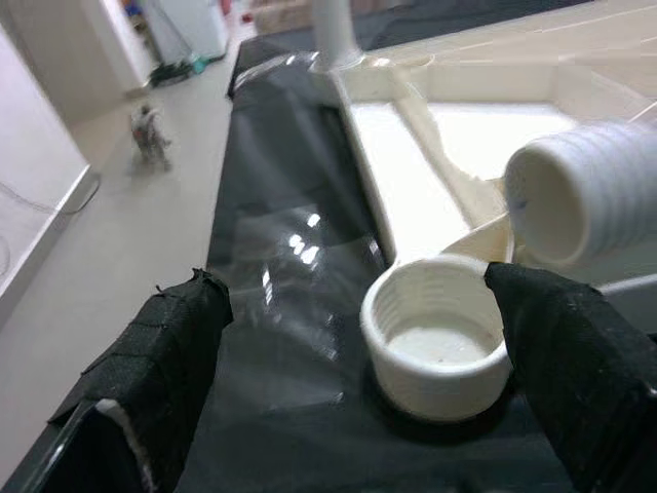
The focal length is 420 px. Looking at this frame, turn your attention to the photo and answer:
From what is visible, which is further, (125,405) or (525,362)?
(525,362)

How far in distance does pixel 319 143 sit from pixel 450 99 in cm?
13.4

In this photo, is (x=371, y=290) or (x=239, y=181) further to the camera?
(x=239, y=181)

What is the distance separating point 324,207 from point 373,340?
0.168 metres

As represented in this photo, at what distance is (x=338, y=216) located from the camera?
0.315 meters

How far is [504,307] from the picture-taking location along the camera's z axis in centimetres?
9.8

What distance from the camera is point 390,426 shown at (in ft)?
0.603

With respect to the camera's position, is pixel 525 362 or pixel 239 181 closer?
pixel 525 362

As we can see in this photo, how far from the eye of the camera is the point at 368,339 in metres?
0.177

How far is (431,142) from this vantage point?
1.081 ft

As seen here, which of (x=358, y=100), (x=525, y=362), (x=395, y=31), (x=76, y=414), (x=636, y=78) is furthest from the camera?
(x=395, y=31)

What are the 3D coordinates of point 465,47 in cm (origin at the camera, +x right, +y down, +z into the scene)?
(12.2, -19.0, 39.8)

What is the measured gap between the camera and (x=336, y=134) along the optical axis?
1.386 feet

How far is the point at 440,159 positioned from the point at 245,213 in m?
0.157

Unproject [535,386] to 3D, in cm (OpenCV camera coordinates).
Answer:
(3.9, 2.7, 8.4)

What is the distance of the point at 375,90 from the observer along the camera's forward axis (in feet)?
1.398

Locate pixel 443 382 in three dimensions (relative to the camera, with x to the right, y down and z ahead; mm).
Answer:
(41, 50, 159)

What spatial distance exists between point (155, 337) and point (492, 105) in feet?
1.310

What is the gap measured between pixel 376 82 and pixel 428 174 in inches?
6.25

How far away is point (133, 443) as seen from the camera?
6.3 cm

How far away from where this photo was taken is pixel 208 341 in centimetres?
8.9

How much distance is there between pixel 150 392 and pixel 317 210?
0.870 feet

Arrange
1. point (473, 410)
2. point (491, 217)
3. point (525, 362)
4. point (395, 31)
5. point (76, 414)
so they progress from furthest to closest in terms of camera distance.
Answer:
point (395, 31) > point (491, 217) > point (473, 410) > point (525, 362) > point (76, 414)
